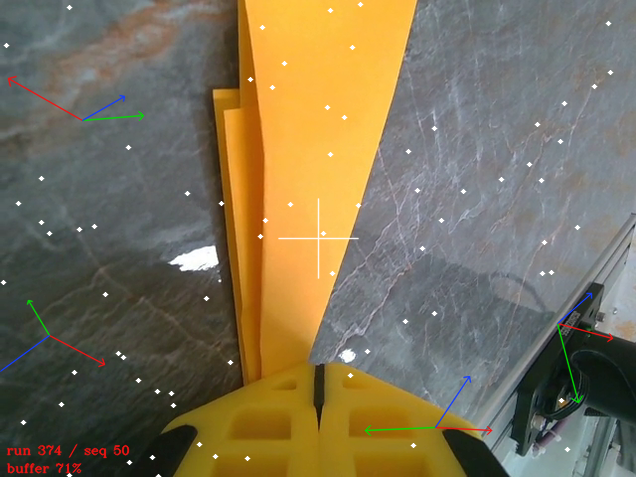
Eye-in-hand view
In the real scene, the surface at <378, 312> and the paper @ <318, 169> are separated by 2.1 in, point to point.
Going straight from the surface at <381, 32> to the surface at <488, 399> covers 8.3 in.
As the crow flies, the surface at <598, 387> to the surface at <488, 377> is 6.3 in.
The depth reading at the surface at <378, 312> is 4.5 in.
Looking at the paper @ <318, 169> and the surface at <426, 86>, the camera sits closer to the paper @ <318, 169>.
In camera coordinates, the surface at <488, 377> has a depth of 8.3 in.
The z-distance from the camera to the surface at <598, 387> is 11.9 in.
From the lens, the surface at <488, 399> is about 8.7 in away.
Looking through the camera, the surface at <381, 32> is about 3.2 in away.
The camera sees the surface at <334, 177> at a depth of 3.3 in.
